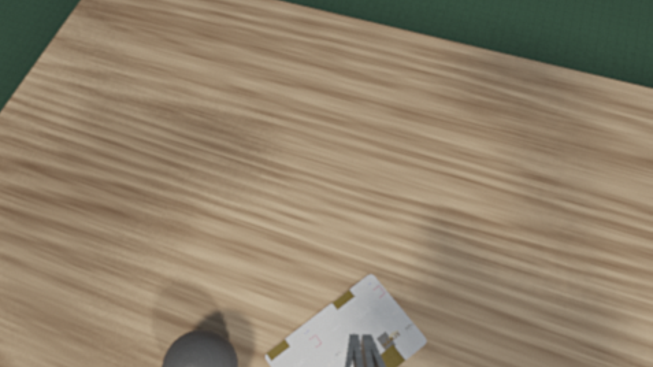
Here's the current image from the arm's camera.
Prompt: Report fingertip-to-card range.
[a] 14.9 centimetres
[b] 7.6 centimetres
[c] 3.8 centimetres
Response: a

